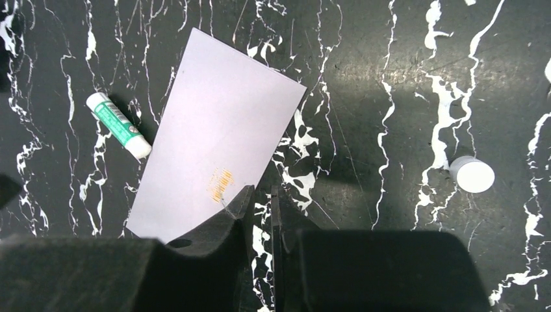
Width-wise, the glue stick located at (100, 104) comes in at 2.0 centimetres.
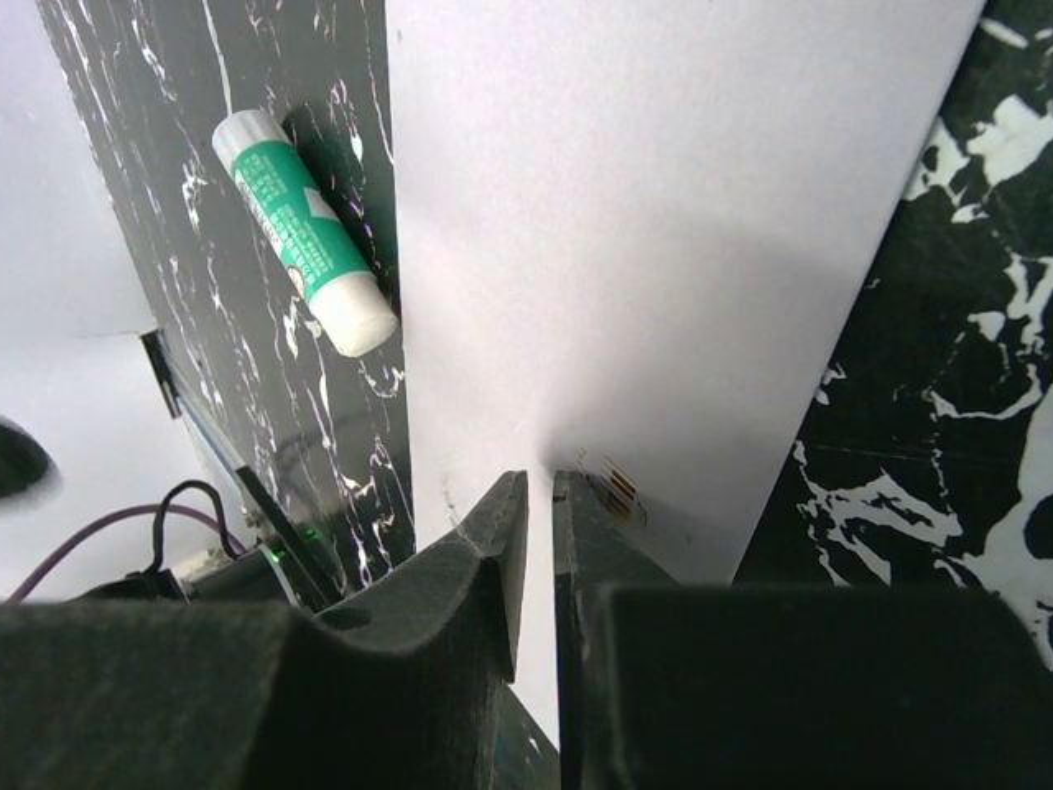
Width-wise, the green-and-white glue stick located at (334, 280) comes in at 1.8 centimetres.
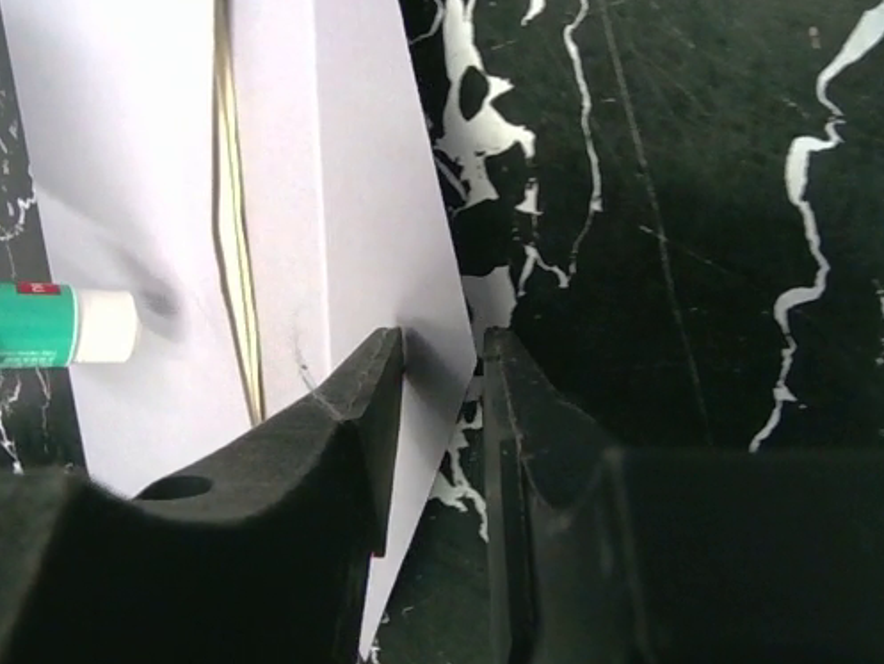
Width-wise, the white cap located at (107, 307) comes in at 1.3 centimetres.
